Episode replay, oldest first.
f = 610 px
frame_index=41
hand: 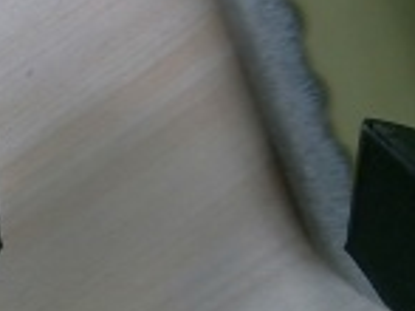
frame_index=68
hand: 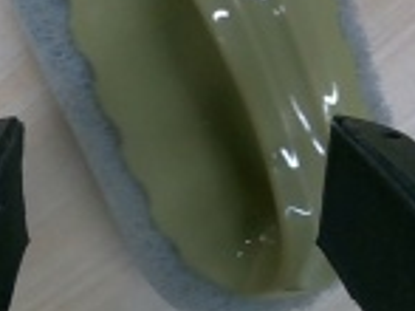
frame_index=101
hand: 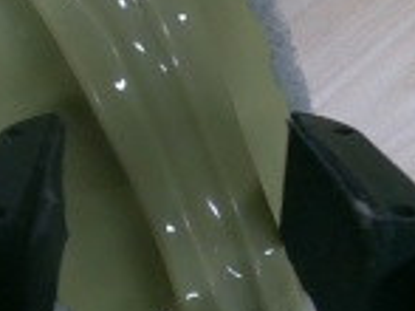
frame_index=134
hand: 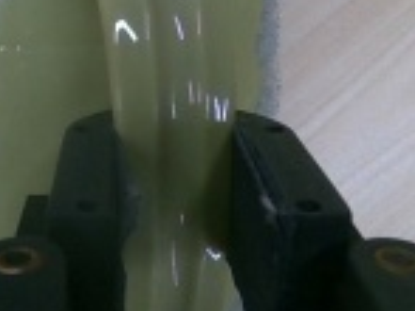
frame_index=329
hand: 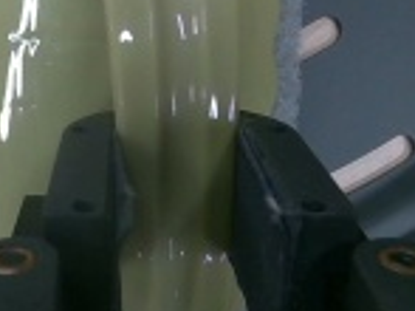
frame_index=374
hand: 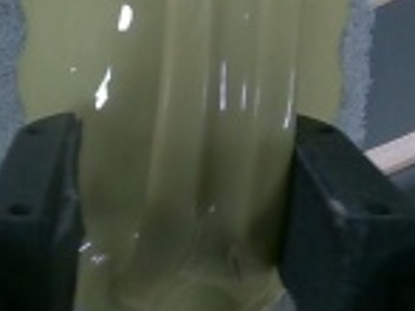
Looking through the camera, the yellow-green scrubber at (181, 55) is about 0.087 metres away.
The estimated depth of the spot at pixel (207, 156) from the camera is 0.092 metres.
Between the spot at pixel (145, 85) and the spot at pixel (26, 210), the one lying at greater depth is the spot at pixel (145, 85).
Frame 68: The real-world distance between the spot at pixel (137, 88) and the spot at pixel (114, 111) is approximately 0.008 metres.
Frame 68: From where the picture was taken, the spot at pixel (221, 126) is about 0.142 metres away.
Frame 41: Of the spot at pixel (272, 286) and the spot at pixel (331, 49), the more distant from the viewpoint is the spot at pixel (272, 286).
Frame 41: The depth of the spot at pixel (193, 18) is 0.155 metres.
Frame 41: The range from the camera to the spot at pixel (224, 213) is 0.164 metres.
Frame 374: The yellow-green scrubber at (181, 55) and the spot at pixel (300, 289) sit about 0.037 metres from each other.
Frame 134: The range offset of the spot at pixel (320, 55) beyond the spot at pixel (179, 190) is 0.083 metres.
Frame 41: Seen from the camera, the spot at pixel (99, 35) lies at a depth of 0.148 metres.
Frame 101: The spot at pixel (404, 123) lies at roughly 0.185 metres from the camera.
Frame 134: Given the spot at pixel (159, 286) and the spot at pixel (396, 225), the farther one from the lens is the spot at pixel (396, 225).
